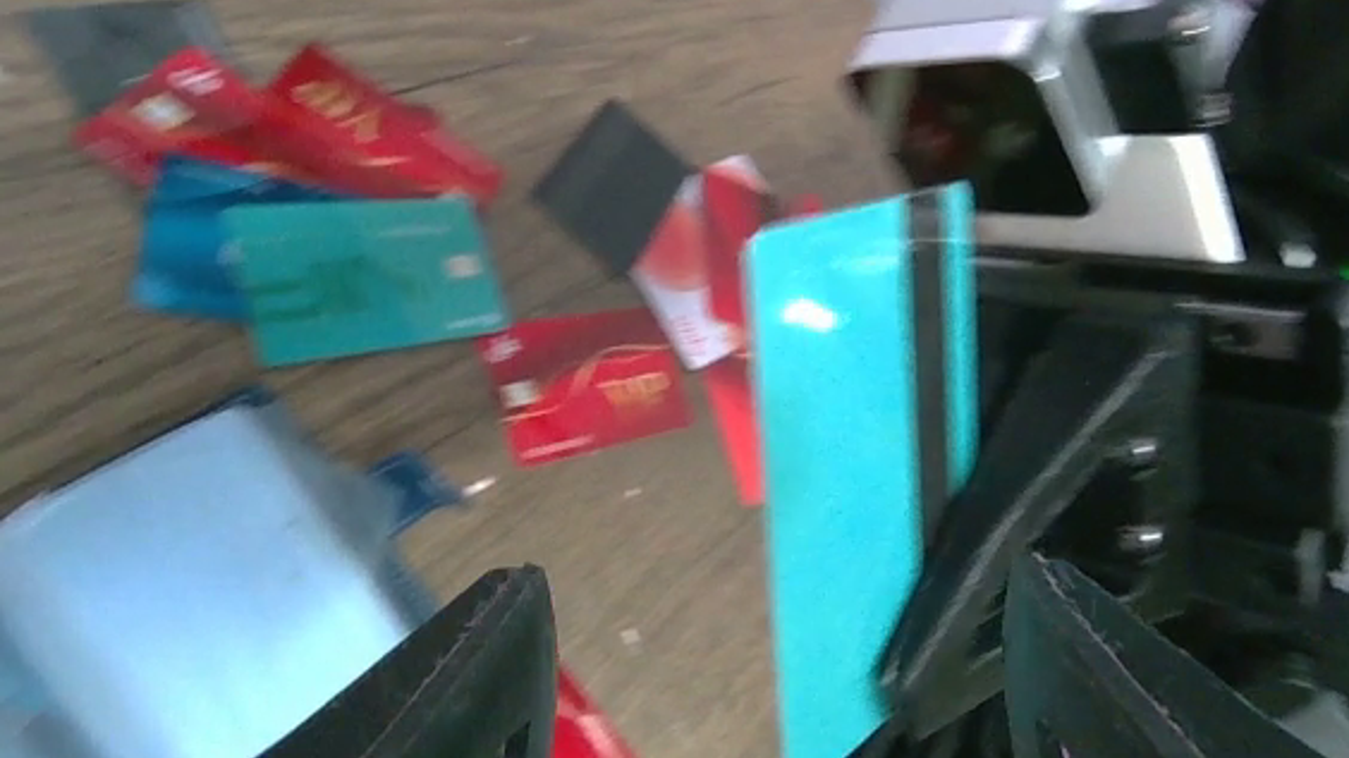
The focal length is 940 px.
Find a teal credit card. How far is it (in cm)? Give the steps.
Position in the image: (343, 280)
Opposite edges: (243, 289), (487, 254)
Apparent size = sqrt((487 - 243)^2 + (289 - 254)^2) = 246 px
True size ≈ 8.4 cm
Depth = focal length * true size / apparent size = 940 * 8.4 / 246 = 32.1 cm
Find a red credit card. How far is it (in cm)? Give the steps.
Position in the image: (587, 383)
Opposite edges: (569, 317), (602, 445)
Apparent size = sqrt((602 - 569)^2 + (445 - 317)^2) = 132 px
True size ≈ 5.2 cm
Depth = focal length * true size / apparent size = 940 * 5.2 / 132 = 37.0 cm
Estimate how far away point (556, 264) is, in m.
0.376
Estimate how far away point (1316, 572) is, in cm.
18.2
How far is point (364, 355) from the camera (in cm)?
30.5
